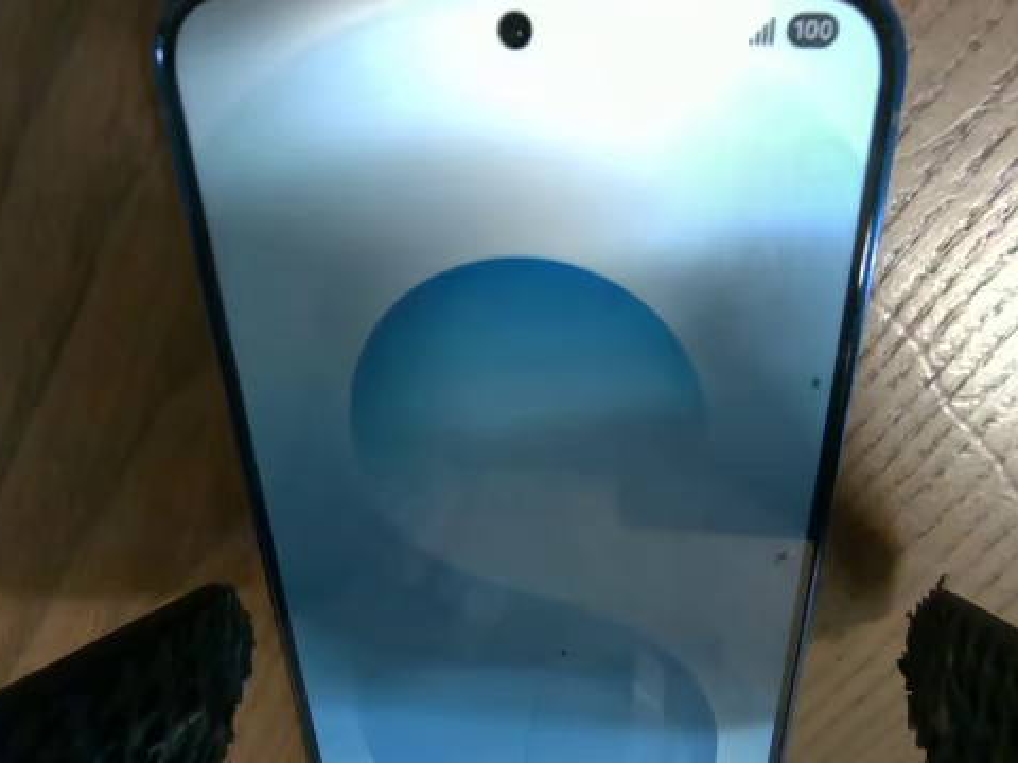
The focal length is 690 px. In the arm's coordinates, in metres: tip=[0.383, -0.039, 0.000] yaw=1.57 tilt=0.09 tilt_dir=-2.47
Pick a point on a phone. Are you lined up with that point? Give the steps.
Phone: at (533, 198)
Spot straight below the gripper: (577, 618)
Offset right in the picture ≈ -0.005 m
Offset up in the picture ≈ 0.057 m
Picture right, in the arm's axes = (cos(yaw), sin(yaw)) = (cos(1.57), sin(1.57)) = (0.001, 1.000)
Picture up, in the arm's axes = (-sin(yaw), cos(yaw)) = (-1.000, 0.001)
Move = offset right × picture right + offset up × picture up = -0.005 × (0.001, 1.000) + 0.057 × (-1.000, 0.001) = (-0.057, -0.005) m
Goal = tip + move = (0.383, -0.039) + (-0.057, -0.005) = (0.326, -0.044) m
Length of the move = √((-0.057)² + (-0.005)²) = 0.057 m
Lined up (within 0.02 m)? 0.057 ≥ 0.02, so no
